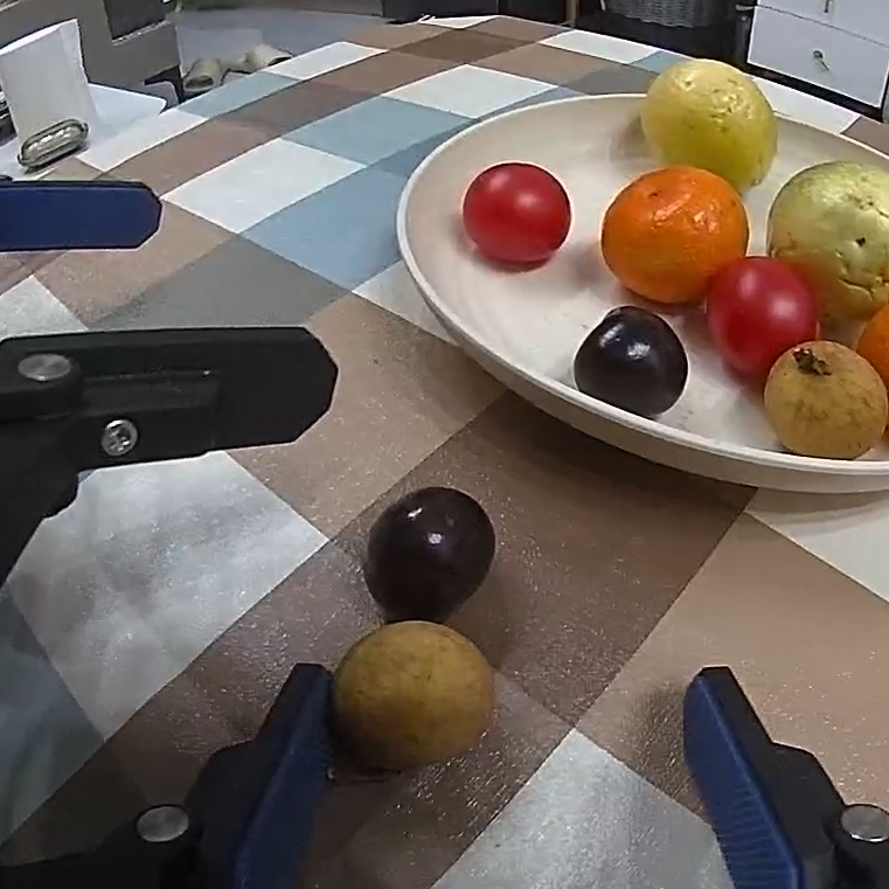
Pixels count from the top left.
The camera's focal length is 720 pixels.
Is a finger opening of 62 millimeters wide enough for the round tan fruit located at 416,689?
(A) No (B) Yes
B
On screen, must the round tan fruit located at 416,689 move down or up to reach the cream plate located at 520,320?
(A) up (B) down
A
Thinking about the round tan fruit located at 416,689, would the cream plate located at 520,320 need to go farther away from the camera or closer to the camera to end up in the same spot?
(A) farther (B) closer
B
